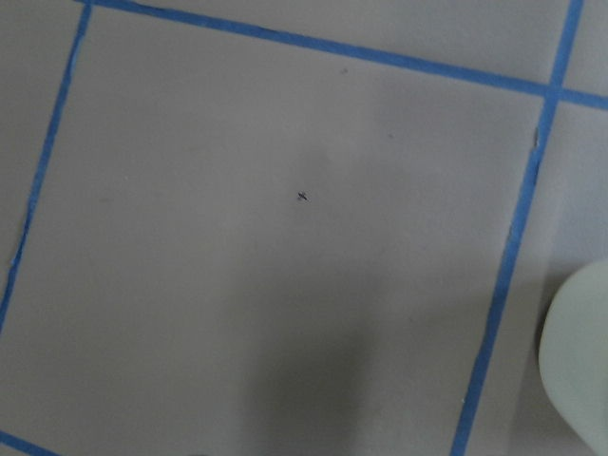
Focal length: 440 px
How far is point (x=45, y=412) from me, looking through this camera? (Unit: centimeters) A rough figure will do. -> 39cm.
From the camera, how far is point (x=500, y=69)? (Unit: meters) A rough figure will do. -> 0.34m.
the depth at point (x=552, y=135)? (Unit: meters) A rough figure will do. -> 0.33m.
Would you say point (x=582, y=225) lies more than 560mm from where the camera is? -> No.
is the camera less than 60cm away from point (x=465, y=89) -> Yes.
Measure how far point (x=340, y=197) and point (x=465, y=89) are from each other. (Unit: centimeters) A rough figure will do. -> 13cm.
